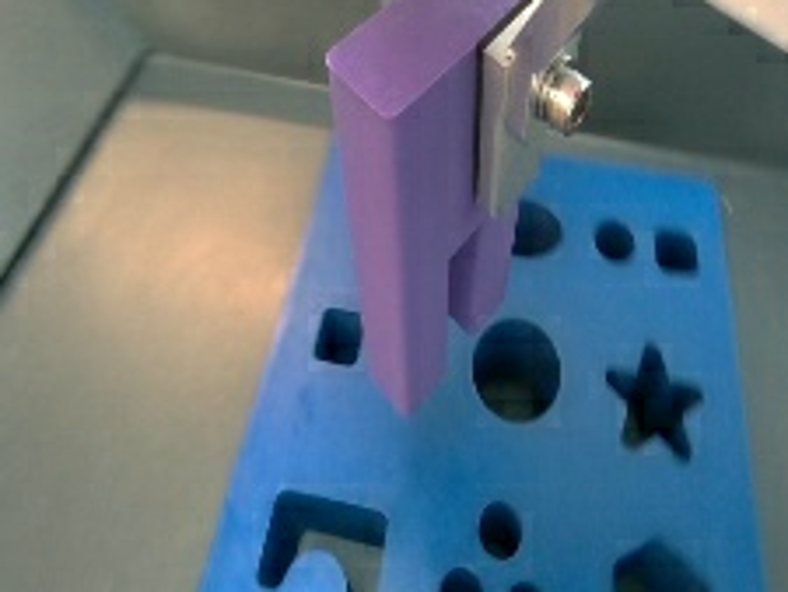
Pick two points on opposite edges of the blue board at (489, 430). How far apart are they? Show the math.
True size ≈ 23.0 cm
Edges: (250, 430), (744, 430)
Apparent size = 744 − 250 = 494 px
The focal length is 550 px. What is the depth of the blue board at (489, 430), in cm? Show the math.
Distance = focal length × true size / apparent size = 550 × 23.0 / 494 = 25.6 cm
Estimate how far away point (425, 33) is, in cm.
11.7
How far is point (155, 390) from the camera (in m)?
0.319
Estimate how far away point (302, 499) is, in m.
0.247
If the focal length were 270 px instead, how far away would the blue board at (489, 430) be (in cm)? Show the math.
Distance = focal length × true size / apparent size = 270 × 23.0 / 494 = 12.6 cm
